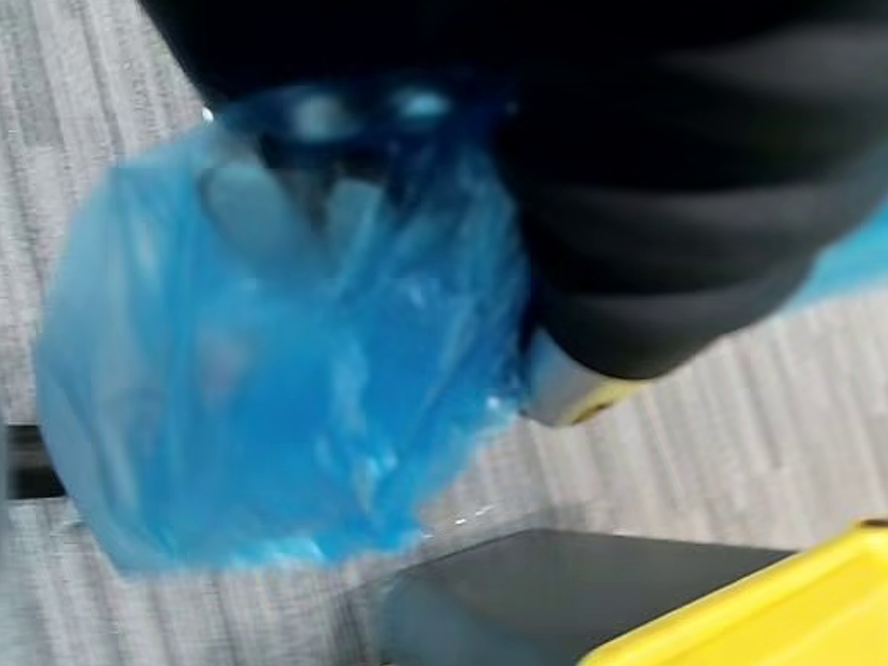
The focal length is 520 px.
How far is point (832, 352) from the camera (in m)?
1.01
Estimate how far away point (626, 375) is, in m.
0.08
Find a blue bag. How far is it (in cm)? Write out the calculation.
Pixel: (277, 347)
Edge pixels: (39, 342), (522, 307)
Span in pixels = sqrt((522 - 39)^2 + (342 - 307)^2) = 484 px
Real span: about 7.8 cm
Distance from the camera = focal length * real span / span in pixels = 520 * 7.8 / 484 = 8.4 cm
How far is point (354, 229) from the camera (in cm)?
8.2
